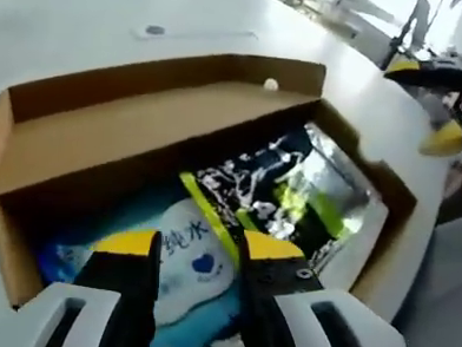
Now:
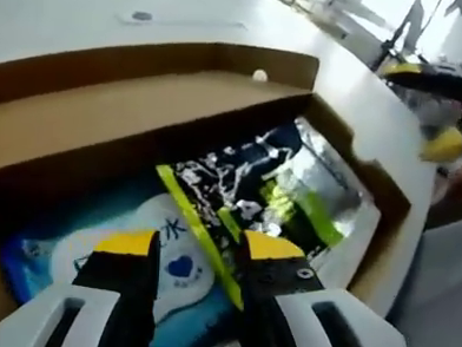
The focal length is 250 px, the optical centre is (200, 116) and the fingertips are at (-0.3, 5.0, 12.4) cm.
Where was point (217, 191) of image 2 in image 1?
[235, 195]
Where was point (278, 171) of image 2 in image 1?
[290, 174]
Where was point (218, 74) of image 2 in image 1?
[231, 85]
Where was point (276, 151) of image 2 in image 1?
[288, 156]
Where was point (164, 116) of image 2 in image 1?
[182, 129]
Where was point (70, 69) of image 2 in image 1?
[90, 86]
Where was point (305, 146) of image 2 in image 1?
[315, 150]
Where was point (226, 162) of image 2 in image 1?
[242, 168]
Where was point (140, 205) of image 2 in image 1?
[166, 210]
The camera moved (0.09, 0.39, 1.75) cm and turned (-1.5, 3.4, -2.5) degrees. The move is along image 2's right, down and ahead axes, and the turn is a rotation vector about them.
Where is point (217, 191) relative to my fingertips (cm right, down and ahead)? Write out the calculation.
Same point in image 1: (235, 195)
Lens distortion: small
Without the rotation = (235, 195) rotated by (1.5, -3.4, 2.5) degrees = (216, 189)
Disparity in y = 189 − 191 = -2 px, too small to triangulate
Estimated depth ≈ 15.8 cm
Right of the camera ≈ 1.1 cm
Down from the camera ≈ 4.9 cm
From the fingertips = (right, down, depth) − fingertips = (1.1, 4.9, 15.8) − (-0.3, 5.0, 12.4) = (1.4, -0.1, 3.4) cm
Between the fingers? no
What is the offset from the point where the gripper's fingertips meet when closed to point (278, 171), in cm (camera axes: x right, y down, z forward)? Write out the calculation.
Same point in image 1: (290, 174)
Lens distortion: small
Without the rotation = (290, 174) rotated by (1.5, -3.4, 2.5) degrees = (271, 170)
Disparity in x = 271 − 278 = -7 px, too small to triangulate
Estimated depth ≈ 18.0 cm
Right of the camera ≈ 5.9 cm
Down from the camera ≈ 4.2 cm
From the fingertips = (right, down, depth) − fingertips = (5.9, 4.2, 18.0) − (-0.3, 5.0, 12.4) = (6.2, -0.8, 5.6) cm
Between the fingers? no
